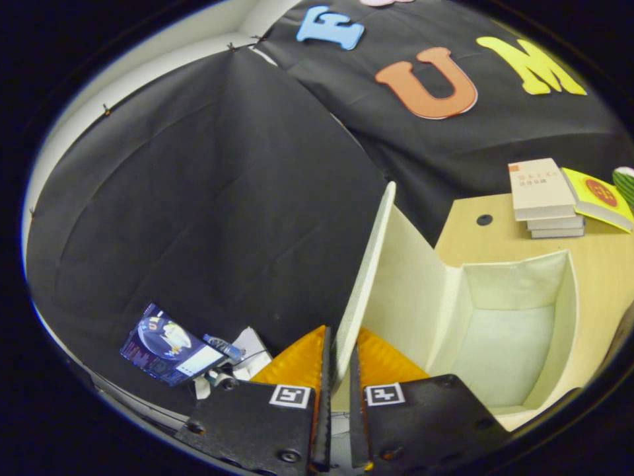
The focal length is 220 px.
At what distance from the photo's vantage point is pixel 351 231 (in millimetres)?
903

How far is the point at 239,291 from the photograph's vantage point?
842 millimetres

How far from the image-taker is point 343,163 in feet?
2.77

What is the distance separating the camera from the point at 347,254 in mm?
915

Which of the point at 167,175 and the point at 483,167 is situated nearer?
the point at 483,167

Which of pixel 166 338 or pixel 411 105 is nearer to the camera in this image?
pixel 166 338

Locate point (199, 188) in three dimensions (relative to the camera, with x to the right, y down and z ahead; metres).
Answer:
(-0.458, -0.220, 0.734)

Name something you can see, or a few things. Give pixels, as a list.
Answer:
- open cream fabric storage box (567, 311)

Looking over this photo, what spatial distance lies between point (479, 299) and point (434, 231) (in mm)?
770

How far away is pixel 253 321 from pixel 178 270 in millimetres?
414

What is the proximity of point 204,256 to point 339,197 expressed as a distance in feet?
2.00

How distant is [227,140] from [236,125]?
83 millimetres

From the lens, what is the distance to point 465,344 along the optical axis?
0.30m

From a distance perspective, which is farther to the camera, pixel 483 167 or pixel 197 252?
pixel 197 252

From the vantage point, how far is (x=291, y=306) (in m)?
0.90

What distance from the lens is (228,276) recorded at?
2.697ft

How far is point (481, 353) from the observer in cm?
25.8

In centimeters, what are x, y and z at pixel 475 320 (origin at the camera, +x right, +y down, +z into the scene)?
(31.9, 19.3, 32.2)
